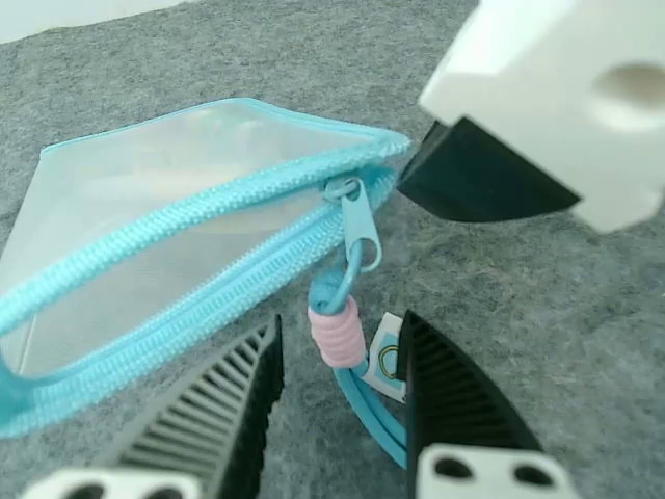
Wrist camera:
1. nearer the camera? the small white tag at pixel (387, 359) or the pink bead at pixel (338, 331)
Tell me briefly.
The pink bead.
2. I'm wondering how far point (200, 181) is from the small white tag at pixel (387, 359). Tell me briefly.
Just about 13.8 cm.
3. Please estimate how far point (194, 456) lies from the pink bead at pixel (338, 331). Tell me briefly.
They're about 6.0 cm apart.
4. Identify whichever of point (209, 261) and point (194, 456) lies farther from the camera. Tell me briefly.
It would be point (209, 261).
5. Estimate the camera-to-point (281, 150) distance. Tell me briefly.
Maybe 25.9 cm.
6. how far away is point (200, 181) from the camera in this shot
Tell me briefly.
Estimated at 25.4 cm.
